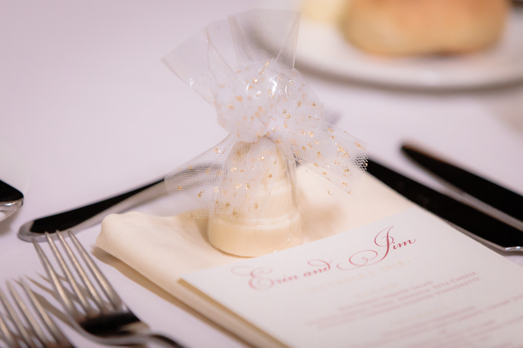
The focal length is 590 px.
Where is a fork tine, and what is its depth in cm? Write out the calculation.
Position in the image: (69, 276)
Opposite edges: (46, 232), (91, 314)
Apparent size = √((91 - 46)² + (314 - 232)²) = 94 px
Physical size ≈ 3.9 cm
Depth = focal length × physical size / apparent size = 590 × 3.9 / 94 = 24.5 cm
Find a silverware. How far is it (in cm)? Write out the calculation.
Position in the image: (115, 204)
Opposite edges: (21, 238), (340, 116)
Apparent size = √((340 - 21)² + (238 - 116)²) = 342 px
Physical size ≈ 17.9 cm
Depth = focal length × physical size / apparent size = 590 × 17.9 / 342 = 30.9 cm
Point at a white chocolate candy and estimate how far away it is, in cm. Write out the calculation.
Position in the image: (265, 226)
Opposite edges: (223, 251), (295, 194)
Apparent size = √((295 - 223)² + (251 - 194)²) = 92 px
Physical size ≈ 4.3 cm
Depth = focal length × physical size / apparent size = 590 × 4.3 / 92 = 27.6 cm
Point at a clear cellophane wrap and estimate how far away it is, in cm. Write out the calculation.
Position in the image: (256, 117)
Opposite edges: (237, 14), (262, 214)
Apparent size = √((262 - 237)² + (214 - 14)²) = 202 px
Physical size ≈ 9.5 cm
Depth = focal length × physical size / apparent size = 590 × 9.5 / 202 = 27.7 cm
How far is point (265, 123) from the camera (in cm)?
27.0
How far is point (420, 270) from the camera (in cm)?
26.2
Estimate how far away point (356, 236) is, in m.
0.284
